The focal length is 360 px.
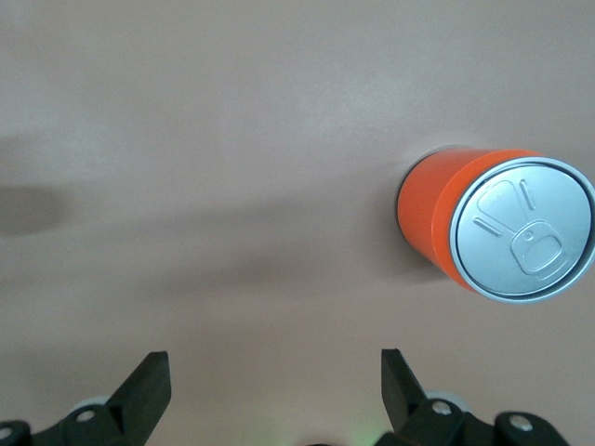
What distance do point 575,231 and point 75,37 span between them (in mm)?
728

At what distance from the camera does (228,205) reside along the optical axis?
23.51 inches

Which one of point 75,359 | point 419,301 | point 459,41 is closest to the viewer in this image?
point 459,41

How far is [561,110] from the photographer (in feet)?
1.81

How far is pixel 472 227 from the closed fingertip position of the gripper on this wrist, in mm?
306

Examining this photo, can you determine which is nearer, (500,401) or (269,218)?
(269,218)

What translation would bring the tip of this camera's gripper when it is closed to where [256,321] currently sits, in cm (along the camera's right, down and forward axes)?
(-6.7, 11.2, 47.5)

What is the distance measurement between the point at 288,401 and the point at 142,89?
1.972 ft

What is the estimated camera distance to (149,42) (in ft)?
1.80

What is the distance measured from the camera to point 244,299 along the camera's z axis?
2.069 ft

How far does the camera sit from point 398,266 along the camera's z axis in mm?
611

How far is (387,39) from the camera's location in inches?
21.20

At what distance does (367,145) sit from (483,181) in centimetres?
22.5

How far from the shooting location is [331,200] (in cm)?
59.1

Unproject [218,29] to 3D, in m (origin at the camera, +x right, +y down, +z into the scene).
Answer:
(-0.122, -0.296, 0.541)

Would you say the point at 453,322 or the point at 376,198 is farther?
the point at 453,322

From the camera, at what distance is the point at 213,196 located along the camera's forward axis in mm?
595

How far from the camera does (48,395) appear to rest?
682 mm

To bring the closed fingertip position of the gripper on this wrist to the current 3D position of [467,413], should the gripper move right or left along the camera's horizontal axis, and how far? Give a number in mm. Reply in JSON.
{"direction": "right", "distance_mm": 60}

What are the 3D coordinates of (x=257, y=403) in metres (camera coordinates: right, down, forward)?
(-0.079, 0.339, 0.675)

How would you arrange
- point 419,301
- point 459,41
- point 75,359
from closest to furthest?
1. point 459,41
2. point 419,301
3. point 75,359

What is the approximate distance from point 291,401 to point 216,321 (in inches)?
8.28

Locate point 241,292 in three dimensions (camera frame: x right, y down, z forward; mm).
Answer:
(-102, 118, 628)

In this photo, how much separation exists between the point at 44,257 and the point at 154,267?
19.6cm

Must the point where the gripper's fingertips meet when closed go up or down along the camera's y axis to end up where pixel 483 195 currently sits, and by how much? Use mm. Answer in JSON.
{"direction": "up", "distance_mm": 91}

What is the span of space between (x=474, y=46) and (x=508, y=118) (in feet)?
0.40

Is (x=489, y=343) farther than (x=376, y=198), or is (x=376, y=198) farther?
(x=489, y=343)
